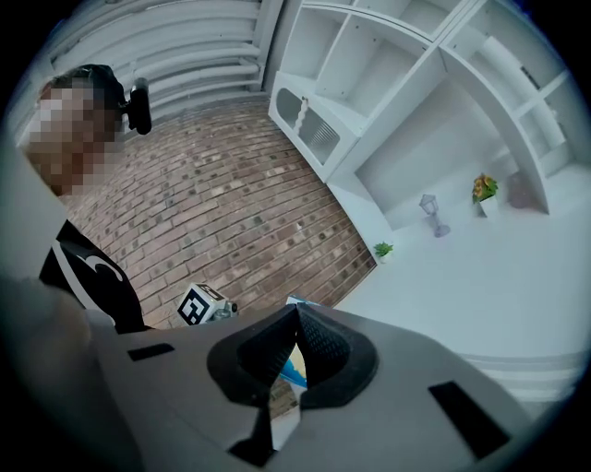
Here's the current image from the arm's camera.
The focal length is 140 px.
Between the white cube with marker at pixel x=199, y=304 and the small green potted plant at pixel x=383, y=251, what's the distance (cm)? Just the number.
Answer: 69.6
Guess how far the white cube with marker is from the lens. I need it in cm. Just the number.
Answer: 18.1
